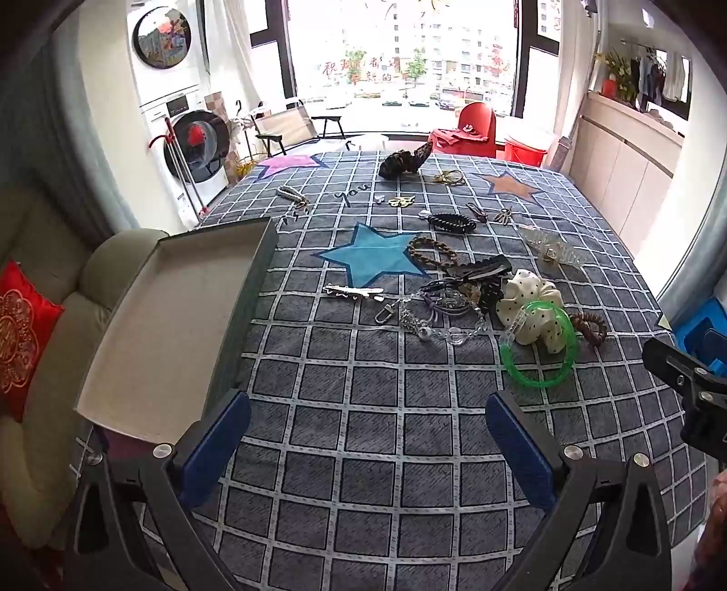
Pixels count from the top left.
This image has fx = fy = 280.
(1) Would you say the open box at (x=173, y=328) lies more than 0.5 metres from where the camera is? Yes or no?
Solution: No
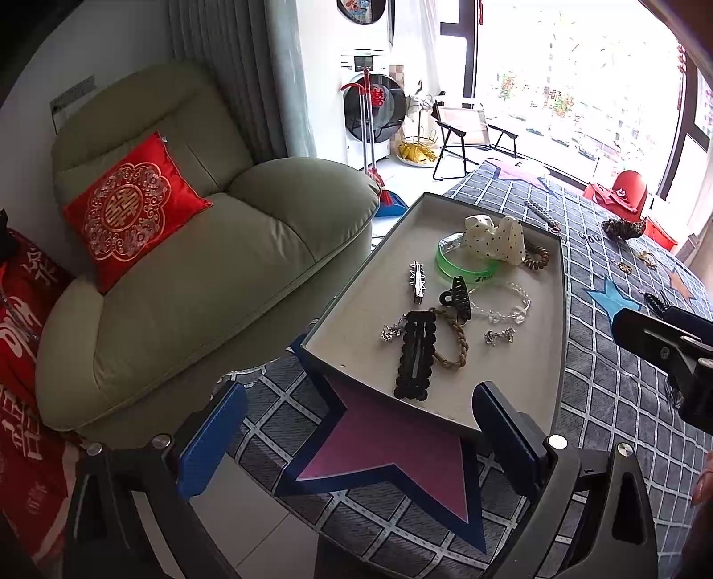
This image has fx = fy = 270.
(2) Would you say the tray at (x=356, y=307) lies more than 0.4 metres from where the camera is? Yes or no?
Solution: No
